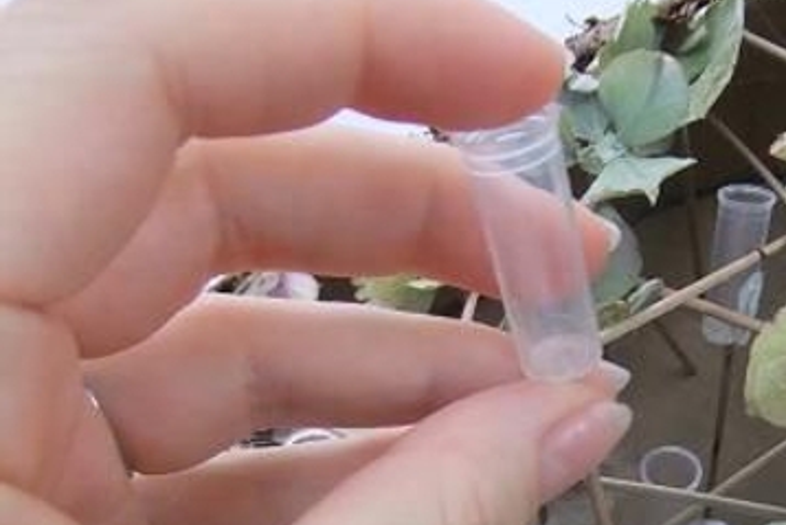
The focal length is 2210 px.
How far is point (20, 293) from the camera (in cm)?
29.1
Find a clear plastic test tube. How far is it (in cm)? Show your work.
Location: (534, 242)
Edges: (508, 126), (565, 378)
Size in the image = sqrt((565 - 508)^2 + (378 - 126)^2) = 258 px
Actual size ≈ 3.7 cm
Distance = focal length * actual size / size in the image = 2210 * 3.7 / 258 = 31.7 cm
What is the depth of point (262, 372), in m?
0.365
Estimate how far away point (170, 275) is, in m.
0.348
